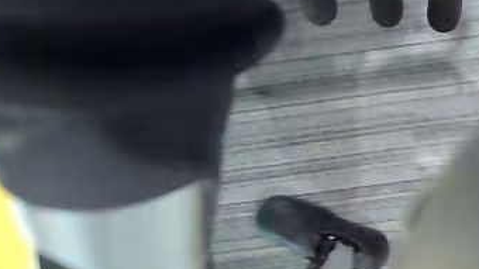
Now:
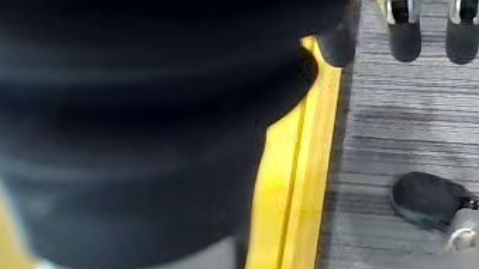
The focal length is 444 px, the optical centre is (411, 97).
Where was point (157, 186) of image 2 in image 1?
on the gripper
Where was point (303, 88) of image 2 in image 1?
on the gripper
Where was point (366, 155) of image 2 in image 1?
[235, 223]
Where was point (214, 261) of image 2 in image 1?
on the gripper
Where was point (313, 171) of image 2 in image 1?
out of view
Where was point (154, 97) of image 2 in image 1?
on the gripper
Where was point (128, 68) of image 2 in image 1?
on the gripper
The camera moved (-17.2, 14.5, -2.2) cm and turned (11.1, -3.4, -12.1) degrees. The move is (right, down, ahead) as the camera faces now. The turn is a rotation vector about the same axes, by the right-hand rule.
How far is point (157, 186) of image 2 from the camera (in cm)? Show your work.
In image 1: it moves with the camera, so can't triangulate
Estimated depth ≈ 5.8 cm
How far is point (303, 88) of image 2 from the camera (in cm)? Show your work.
In image 1: it moves with the camera, so can't triangulate
Estimated depth ≈ 7.9 cm
